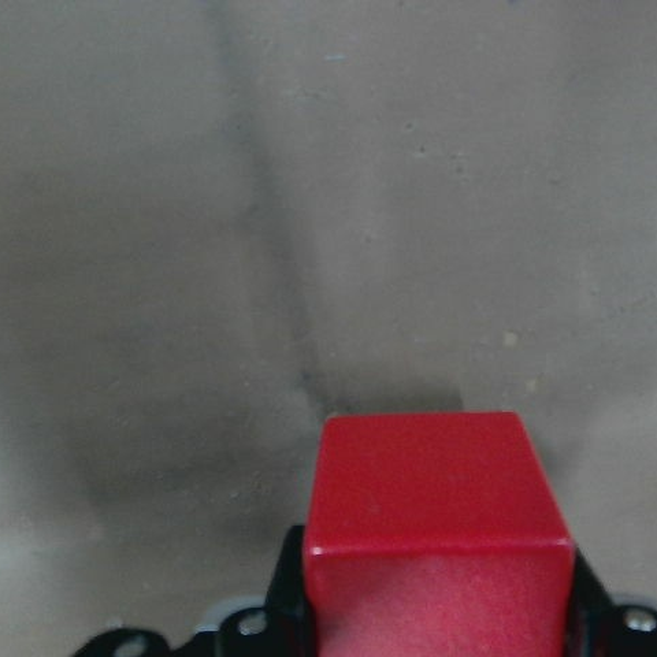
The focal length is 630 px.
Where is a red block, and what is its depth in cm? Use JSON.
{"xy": [438, 548], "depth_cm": 11.5}
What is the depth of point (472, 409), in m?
0.17
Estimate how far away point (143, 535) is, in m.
0.18
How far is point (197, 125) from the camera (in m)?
0.14
